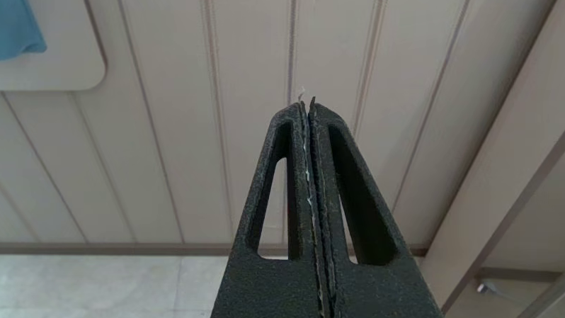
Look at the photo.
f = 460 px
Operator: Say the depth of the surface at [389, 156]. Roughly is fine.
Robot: 93 cm.
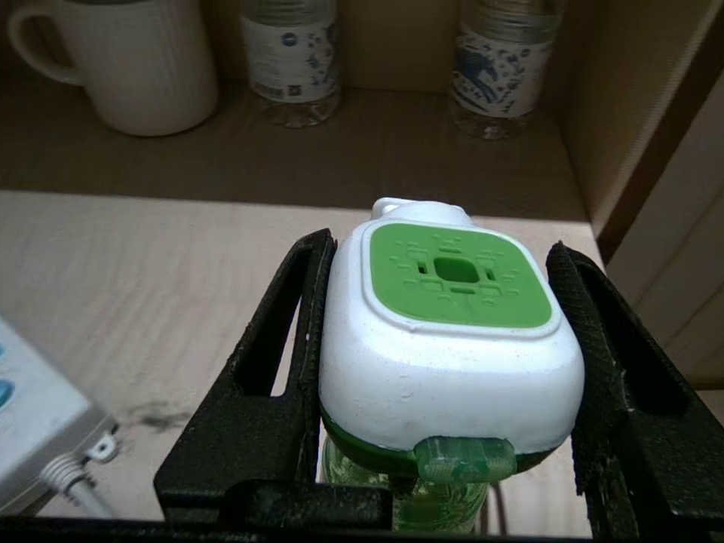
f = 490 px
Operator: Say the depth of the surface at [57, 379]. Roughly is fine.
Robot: 22 cm.
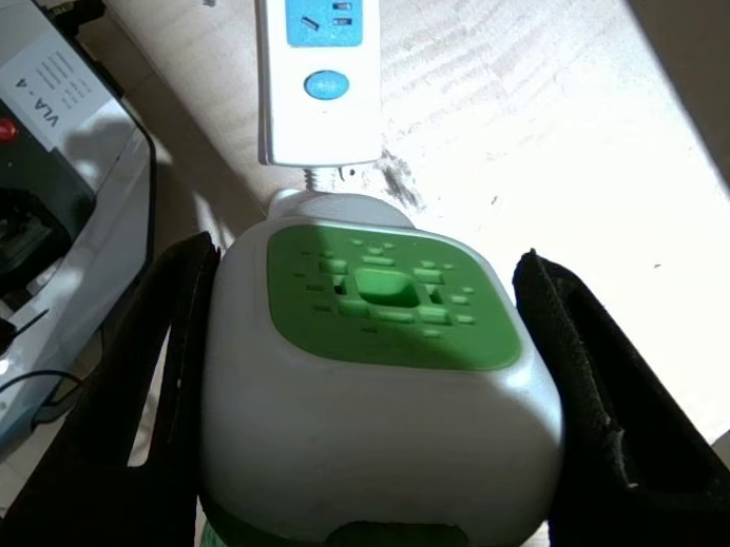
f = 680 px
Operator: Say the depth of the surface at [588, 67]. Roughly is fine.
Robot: 37 cm.
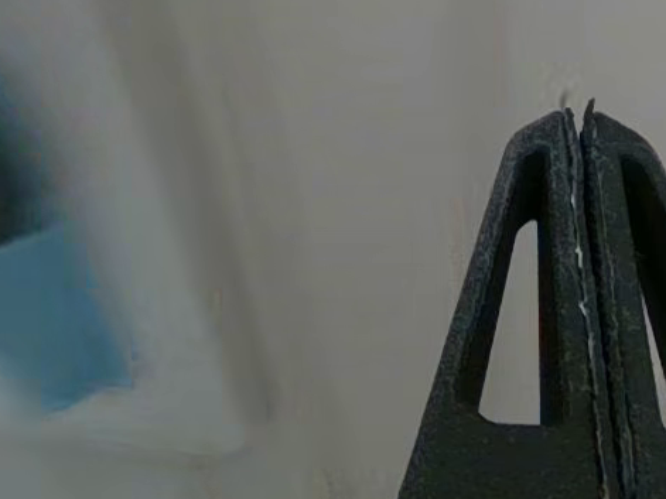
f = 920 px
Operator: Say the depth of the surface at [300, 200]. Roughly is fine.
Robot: 54 cm.
